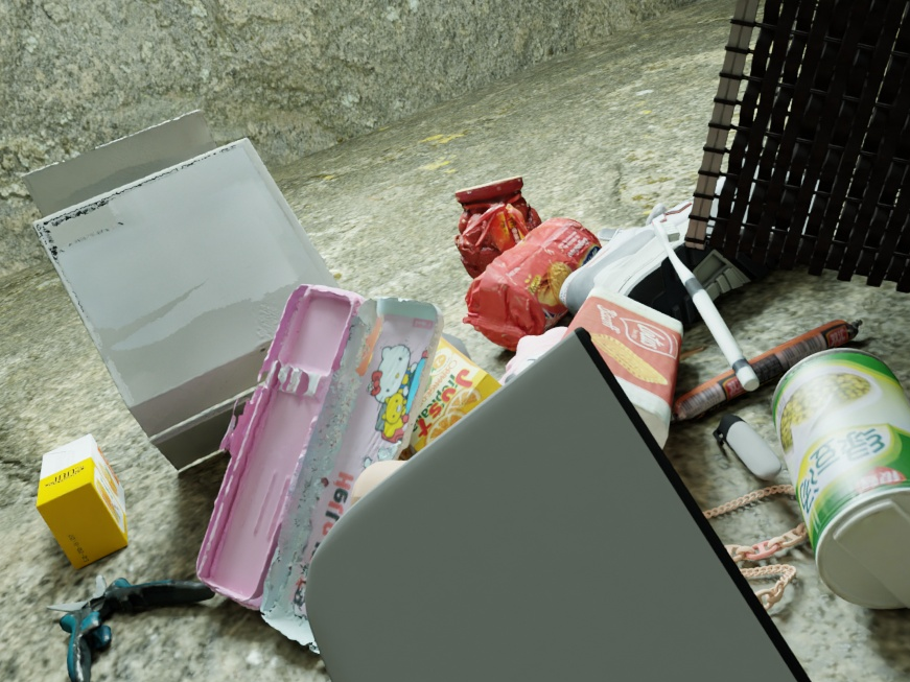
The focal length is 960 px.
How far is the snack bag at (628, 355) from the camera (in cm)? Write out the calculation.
Opposite edges: (573, 317), (668, 432)
Physical size across the line of sight ~ 9.4 cm
Size in pixels = sqrt((668 - 573)**2 + (432 - 317)**2) = 149 px
Distance from the camera = focal length * physical size / size in pixels = 960 * 9.4 / 149 = 60.6 cm
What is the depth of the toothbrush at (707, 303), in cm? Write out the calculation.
Opposite edges: (651, 215), (754, 390)
Physical size across the line of sight ~ 14.2 cm
Size in pixels = sqrt((754 - 651)**2 + (390 - 215)**2) = 203 px
Distance from the camera = focal length * physical size / size in pixels = 960 * 14.2 / 203 = 67.2 cm
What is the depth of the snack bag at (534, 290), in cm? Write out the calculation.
Opposite edges: (481, 334), (589, 230)
Physical size across the line of sight ~ 13.4 cm
Size in pixels = sqrt((589 - 481)**2 + (334 - 230)**2) = 150 px
Distance from the camera = focal length * physical size / size in pixels = 960 * 13.4 / 150 = 85.8 cm
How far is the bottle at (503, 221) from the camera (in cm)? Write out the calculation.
Opposite edges: (457, 248), (536, 211)
Physical size across the line of sight ~ 8.8 cm
Size in pixels = sqrt((536 - 457)**2 + (248 - 211)**2) = 87 px
Distance from the camera = focal length * physical size / size in pixels = 960 * 8.8 / 87 = 97.1 cm
